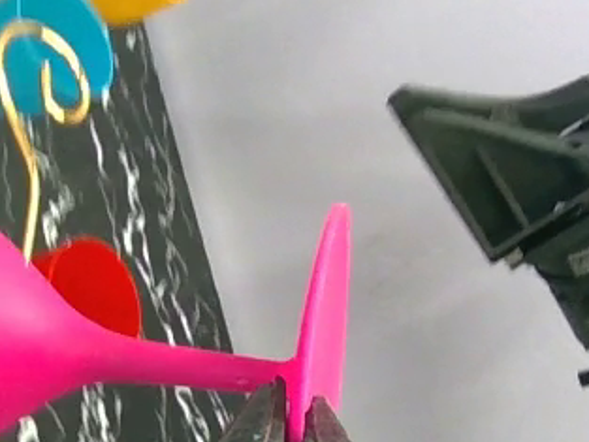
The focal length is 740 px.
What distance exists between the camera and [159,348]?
15.8 cm

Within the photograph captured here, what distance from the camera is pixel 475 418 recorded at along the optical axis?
2.626 feet

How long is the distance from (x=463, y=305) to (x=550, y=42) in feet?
0.92

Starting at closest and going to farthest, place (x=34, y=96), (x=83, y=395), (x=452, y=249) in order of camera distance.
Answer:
(x=34, y=96), (x=83, y=395), (x=452, y=249)

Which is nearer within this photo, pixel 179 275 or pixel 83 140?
pixel 83 140

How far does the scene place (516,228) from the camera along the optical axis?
1.211 ft

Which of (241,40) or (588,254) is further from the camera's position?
(241,40)

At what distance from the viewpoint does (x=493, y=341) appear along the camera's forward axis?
30.97 inches

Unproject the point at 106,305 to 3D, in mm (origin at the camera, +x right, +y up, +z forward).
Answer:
(-125, -57, 489)

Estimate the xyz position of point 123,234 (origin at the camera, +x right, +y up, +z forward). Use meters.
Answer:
(-0.175, -0.015, 0.763)

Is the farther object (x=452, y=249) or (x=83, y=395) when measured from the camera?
(x=452, y=249)

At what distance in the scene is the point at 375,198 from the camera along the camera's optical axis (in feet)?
2.73

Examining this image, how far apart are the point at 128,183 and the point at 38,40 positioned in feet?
0.98

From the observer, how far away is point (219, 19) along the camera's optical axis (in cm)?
90.7

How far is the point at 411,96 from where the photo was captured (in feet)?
1.24

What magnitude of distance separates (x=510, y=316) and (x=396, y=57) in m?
0.30

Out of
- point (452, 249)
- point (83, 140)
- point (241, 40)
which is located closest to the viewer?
point (83, 140)

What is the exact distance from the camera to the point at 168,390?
755 millimetres

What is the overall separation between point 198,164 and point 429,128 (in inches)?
23.28

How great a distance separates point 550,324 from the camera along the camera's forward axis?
760mm

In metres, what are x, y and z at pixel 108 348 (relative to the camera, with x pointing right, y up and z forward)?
(-0.040, -0.027, 0.156)

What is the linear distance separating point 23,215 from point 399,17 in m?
0.44

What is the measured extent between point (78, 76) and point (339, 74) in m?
0.38
